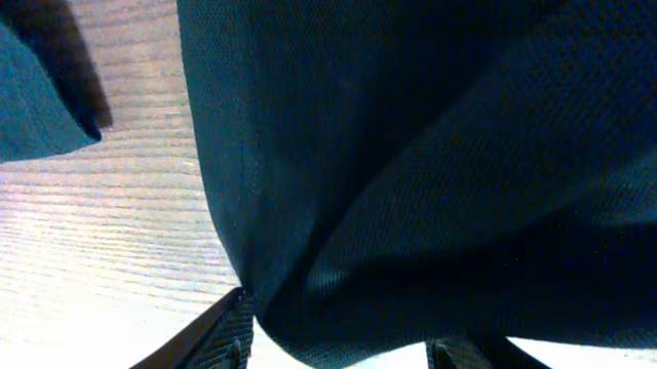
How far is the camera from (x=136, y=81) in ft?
0.31

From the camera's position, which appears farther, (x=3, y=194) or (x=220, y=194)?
(x=3, y=194)

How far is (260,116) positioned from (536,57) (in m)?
0.06

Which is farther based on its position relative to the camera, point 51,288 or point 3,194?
point 51,288

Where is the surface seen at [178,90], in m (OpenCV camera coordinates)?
(-0.043, -0.027, 0.093)

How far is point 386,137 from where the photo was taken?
7.9cm

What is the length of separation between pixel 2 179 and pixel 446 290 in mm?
171

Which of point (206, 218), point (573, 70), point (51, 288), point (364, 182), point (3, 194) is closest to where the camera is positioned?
point (573, 70)

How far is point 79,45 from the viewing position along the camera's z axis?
0.09 metres

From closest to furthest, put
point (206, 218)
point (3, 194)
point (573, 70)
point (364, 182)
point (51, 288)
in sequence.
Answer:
1. point (573, 70)
2. point (364, 182)
3. point (206, 218)
4. point (3, 194)
5. point (51, 288)

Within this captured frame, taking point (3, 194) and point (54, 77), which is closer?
point (54, 77)

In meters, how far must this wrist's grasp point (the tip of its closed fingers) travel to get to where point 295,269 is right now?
0.01

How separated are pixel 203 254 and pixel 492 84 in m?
0.11

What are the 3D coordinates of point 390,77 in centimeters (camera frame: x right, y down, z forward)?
(1.3, -2.4, 7.4)

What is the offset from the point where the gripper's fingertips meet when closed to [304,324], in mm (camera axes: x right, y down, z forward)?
(-7, 7, 1)

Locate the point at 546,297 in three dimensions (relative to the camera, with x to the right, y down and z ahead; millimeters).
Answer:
(49, 26, 75)

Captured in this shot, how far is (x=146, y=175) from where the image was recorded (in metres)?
0.11

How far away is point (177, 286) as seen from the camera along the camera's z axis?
0.446 ft

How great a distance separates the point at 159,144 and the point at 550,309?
11.4 cm

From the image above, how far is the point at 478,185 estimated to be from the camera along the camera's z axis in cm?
7.4

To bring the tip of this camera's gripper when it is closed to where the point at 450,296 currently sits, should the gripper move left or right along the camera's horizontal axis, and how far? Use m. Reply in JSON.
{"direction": "right", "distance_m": 0.030}

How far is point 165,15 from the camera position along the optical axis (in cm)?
8.4

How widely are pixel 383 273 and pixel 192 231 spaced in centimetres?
7.0

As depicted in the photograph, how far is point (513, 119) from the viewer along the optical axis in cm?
6.8

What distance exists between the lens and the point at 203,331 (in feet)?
0.22

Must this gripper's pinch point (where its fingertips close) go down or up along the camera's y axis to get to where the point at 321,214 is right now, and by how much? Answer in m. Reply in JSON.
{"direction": "up", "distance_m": 0.026}
